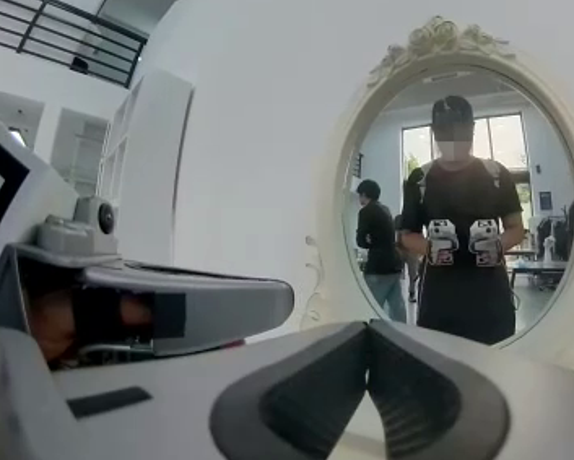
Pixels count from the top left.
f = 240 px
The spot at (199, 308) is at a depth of 4.3 inches.
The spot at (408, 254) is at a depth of 16.9 inches.
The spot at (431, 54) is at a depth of 13.4 inches.
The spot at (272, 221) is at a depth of 26.2 inches.
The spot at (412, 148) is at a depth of 16.5 inches.
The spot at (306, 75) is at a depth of 23.6 inches.
